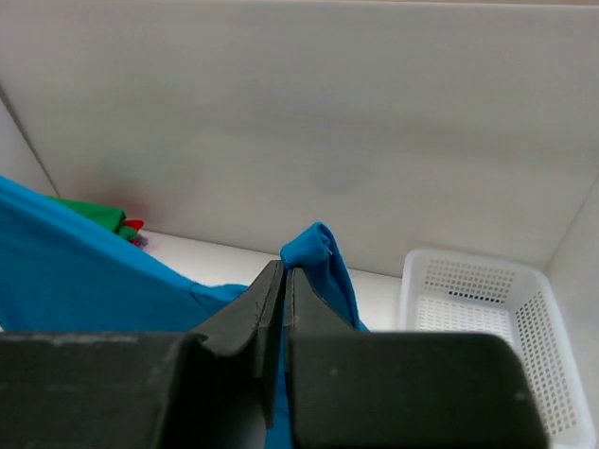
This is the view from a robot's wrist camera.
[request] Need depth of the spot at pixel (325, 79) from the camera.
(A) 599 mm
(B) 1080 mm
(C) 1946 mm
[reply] A
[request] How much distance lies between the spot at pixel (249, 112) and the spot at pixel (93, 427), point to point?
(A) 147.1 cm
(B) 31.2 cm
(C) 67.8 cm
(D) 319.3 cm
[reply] C
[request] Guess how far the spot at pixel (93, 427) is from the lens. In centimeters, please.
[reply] 3.0 cm
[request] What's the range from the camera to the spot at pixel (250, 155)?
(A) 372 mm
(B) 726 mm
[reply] B
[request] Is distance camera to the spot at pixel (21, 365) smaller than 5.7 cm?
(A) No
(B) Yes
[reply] B
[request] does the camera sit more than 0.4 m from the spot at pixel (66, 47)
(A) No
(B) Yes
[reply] B
